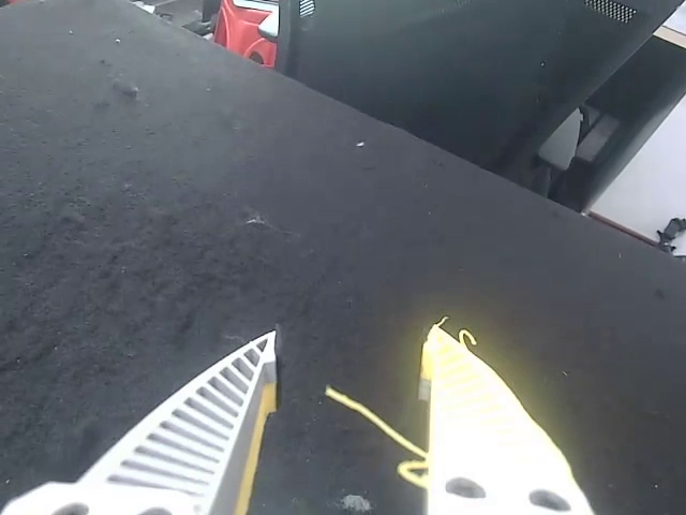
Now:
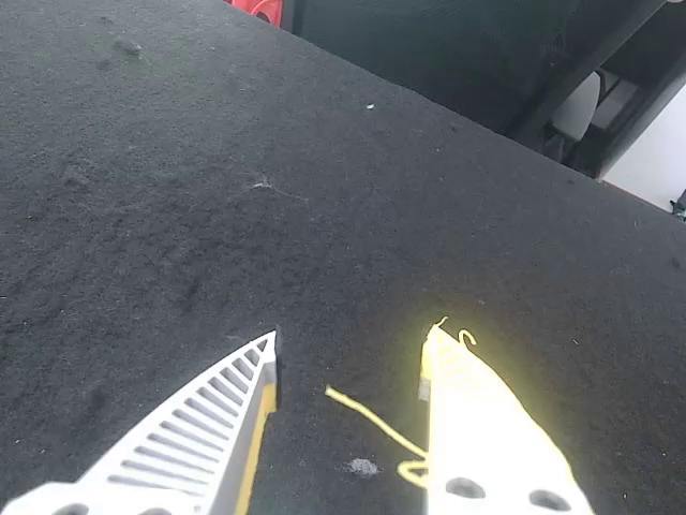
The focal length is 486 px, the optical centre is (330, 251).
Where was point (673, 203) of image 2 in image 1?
[660, 233]
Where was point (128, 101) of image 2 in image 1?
[124, 141]
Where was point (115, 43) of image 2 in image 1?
[113, 85]
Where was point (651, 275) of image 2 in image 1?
[638, 305]
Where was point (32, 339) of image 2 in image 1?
[26, 377]
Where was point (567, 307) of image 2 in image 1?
[557, 338]
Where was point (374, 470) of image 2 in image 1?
[368, 507]
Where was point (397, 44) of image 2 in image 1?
[386, 83]
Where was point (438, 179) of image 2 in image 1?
[428, 214]
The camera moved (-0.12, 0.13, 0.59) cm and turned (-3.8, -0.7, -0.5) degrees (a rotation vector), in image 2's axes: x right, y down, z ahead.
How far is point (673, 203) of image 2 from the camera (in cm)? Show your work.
Match in image 1: (660, 233)
Lens distortion: small
Corrected for the turn = (660, 233) rotated by (3.8, 0.7, 0.5) degrees = (671, 203)
Parallax in x = 671 - 673 = -2 px, too small to triangulate
Depth ≈ 158.9 cm
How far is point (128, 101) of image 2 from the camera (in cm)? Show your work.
Match in image 1: (124, 141)
Lens distortion: small
Corrected for the turn = (124, 141) rotated by (3.8, 0.7, 0.5) degrees = (129, 105)
Parallax in y = 105 - 101 = 4 px, too small to triangulate
Depth ≈ 37.0 cm
